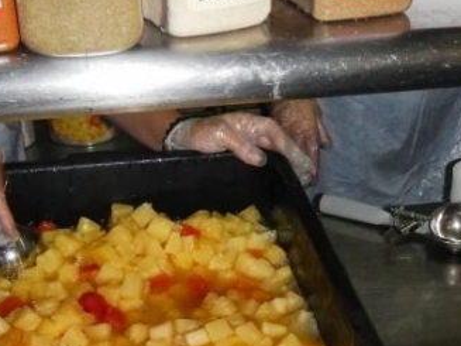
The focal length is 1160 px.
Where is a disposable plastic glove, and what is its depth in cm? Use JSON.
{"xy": [240, 140], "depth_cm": 128.0}
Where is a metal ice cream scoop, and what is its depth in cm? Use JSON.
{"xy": [408, 221], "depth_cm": 135.3}
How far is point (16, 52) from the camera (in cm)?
79.6
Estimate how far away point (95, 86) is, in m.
0.80
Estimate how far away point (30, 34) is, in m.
0.79
